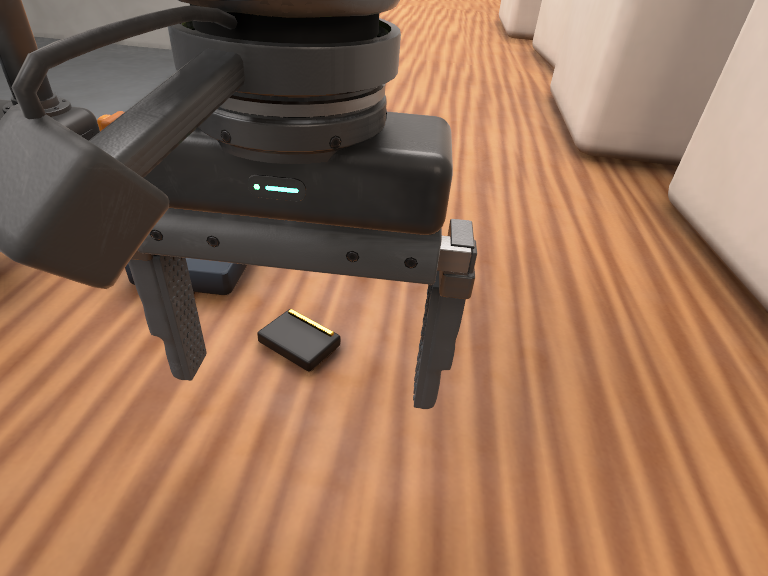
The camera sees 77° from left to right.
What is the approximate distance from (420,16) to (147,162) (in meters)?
1.679

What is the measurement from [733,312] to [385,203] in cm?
38.1

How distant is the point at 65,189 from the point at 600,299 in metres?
0.398

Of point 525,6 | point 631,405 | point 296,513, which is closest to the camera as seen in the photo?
point 296,513

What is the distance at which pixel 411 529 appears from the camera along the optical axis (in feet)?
0.785

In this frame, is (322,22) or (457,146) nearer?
(322,22)

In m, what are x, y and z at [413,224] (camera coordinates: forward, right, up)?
(0.160, 0.010, 0.021)

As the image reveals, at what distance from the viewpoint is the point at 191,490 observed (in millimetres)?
248

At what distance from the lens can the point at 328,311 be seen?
367mm

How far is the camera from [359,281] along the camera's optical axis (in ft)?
1.311

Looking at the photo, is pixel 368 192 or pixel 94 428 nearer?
pixel 368 192

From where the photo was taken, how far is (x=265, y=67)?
12.4cm

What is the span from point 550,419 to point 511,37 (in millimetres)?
1323

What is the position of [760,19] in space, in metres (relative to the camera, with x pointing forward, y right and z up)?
(0.420, 0.328, 0.234)

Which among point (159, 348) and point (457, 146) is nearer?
point (159, 348)

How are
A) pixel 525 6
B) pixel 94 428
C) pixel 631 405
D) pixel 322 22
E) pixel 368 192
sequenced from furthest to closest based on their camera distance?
1. pixel 525 6
2. pixel 631 405
3. pixel 94 428
4. pixel 368 192
5. pixel 322 22

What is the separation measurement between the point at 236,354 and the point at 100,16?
17.535 ft

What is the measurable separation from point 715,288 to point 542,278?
0.155m

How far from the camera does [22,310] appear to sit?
1.133 ft

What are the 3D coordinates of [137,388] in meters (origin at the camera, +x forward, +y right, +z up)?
(0.297, -0.152, -0.062)

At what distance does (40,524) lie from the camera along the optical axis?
0.753 ft

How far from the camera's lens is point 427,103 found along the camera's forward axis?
31.72 inches

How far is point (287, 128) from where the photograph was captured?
137mm
